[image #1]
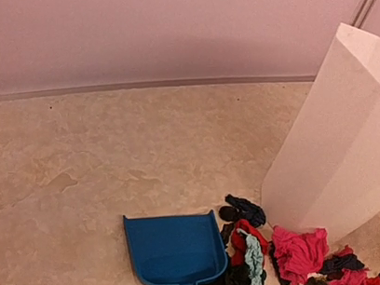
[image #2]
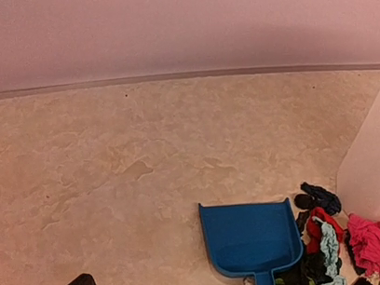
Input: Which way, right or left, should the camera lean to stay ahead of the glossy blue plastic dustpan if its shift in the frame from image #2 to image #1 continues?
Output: Left
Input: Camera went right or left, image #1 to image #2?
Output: Left
